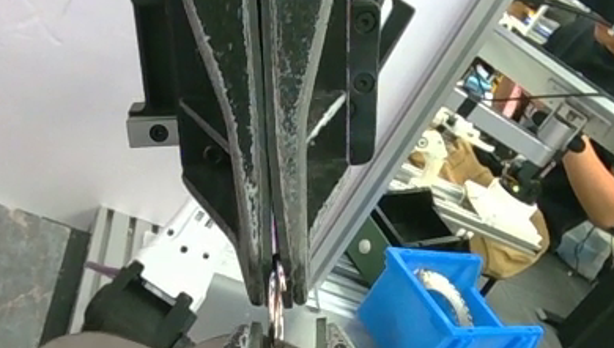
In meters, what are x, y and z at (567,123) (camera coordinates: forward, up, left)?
(0.935, 0.066, -0.351)

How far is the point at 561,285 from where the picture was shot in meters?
3.810

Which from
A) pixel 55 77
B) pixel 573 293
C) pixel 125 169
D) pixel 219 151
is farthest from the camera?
pixel 573 293

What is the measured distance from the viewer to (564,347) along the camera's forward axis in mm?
3139

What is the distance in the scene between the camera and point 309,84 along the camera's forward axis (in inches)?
6.45

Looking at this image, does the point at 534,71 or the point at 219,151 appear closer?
the point at 219,151

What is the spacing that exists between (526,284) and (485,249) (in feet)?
7.254

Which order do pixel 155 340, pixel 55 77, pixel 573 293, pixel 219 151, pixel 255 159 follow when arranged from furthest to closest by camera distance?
pixel 573 293 → pixel 55 77 → pixel 155 340 → pixel 219 151 → pixel 255 159

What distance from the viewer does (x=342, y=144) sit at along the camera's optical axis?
0.703 feet

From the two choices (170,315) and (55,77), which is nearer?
(170,315)

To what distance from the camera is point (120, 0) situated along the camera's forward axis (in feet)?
2.414

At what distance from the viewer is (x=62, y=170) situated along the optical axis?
0.819 meters

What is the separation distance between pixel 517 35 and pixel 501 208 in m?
0.652

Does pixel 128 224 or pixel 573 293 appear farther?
pixel 573 293

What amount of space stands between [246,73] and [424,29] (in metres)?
0.658

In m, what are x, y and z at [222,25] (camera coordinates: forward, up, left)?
(0.166, 0.035, 0.020)

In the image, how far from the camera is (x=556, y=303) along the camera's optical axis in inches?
139.14

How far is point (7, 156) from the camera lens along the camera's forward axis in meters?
0.799

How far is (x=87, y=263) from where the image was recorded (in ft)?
2.481

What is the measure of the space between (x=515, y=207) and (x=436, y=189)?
0.178 meters

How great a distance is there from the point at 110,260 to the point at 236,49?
663 mm

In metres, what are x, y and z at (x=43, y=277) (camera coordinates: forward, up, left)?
(0.705, -0.110, 0.279)

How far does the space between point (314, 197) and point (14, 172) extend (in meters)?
0.707
